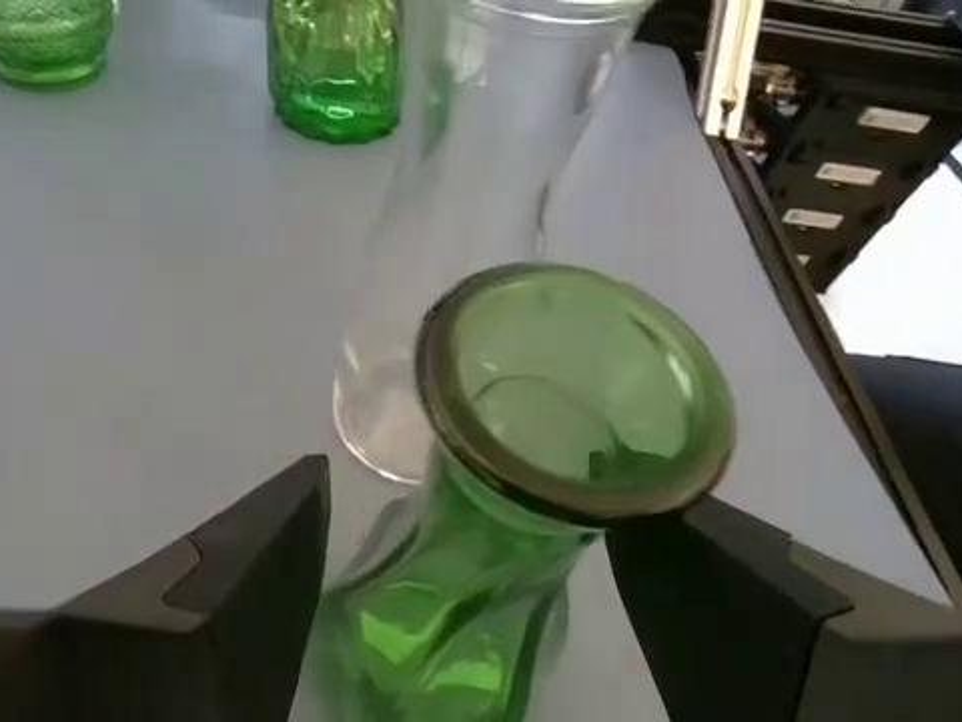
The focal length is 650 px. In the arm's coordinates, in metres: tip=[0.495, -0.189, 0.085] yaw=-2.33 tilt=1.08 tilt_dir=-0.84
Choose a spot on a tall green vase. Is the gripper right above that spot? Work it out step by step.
Tall green vase: pixel (528, 500)
Where the gripper would land: (462, 481)
Error right in the picture ≈ 0.000 m
Error up in the picture ≈ -0.021 m
Picture right, in the arm's axes = (cos(yaw), sin(yaw)) = (cos(-2.33), sin(-2.33)) = (-0.688, -0.725)
Picture up, in the arm's axes = (-sin(yaw), cos(yaw)) = (0.725, -0.688)
Move = error right × picture right + error up × picture up = 0.000 × (-0.688, -0.725) + (-0.021) × (0.725, -0.688) = (-0.015, 0.014) m
New position = tip + move = (0.495, -0.189) + (-0.015, 0.014) = (0.480, -0.175) m
Distance to move = √((-0.015)² + 0.014²) = 0.021 m
Lined up (within 0.02 m)? 0.021 ≥ 0.02, so no
